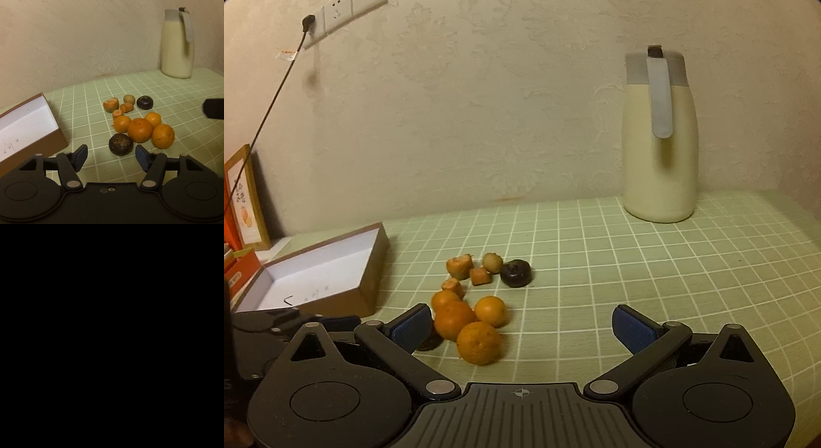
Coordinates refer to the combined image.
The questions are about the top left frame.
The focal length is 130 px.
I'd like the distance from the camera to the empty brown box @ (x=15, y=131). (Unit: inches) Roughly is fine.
11in
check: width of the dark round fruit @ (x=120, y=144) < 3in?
yes
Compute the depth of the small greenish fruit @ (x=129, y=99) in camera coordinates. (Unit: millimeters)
298mm
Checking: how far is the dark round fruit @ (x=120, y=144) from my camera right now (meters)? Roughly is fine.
0.20m
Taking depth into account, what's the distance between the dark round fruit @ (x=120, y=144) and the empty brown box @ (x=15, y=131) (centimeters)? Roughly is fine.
29cm
